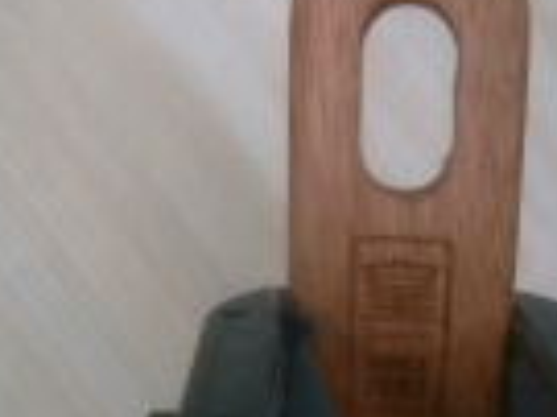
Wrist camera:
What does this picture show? It shows a close-up of a flat wooden item with an oval slot, between two dark gripper fingers above a pale surface.
Need depth of the wooden spatula located at (406, 319) from the camera. (in millimeters) Use a full sentence. From where the picture was taken, the wooden spatula located at (406, 319) is about 88 millimeters away.
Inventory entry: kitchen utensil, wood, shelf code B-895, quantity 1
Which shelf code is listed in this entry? The shelf code listed is B-895.
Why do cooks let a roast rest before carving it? Resting helps the meat hold on to its juices when it is sliced.
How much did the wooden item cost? I can't tell its price from the photo.
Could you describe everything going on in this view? A flat, reddish-brown wooden piece with a long rounded slot runs up the right side of the view, with a rectangular mark on its face. Dark gripper fingers sit on either side of it near the bottom edge. Behind it is a pale surface with faint diagonal streaks, and the whole image is rather blurry.
What's the depth of pixel (332, 282) in this frame? (in millimeters) Use a full sentence. The camera is separated from pixel (332, 282) by 89 millimeters.
